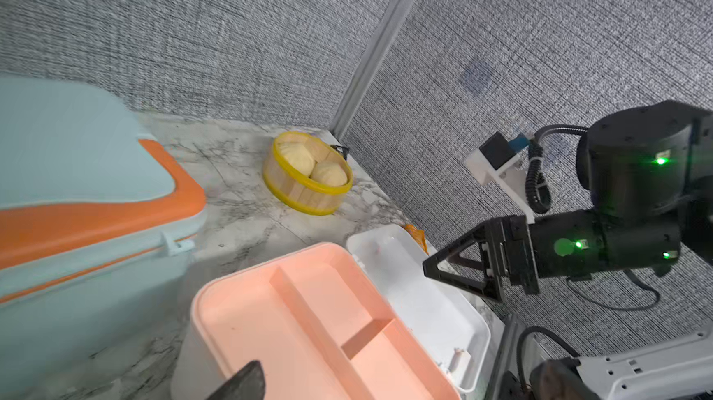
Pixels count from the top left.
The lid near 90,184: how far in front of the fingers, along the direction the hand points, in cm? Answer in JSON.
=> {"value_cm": 10.3}
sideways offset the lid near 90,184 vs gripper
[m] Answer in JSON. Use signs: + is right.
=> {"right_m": -0.195}
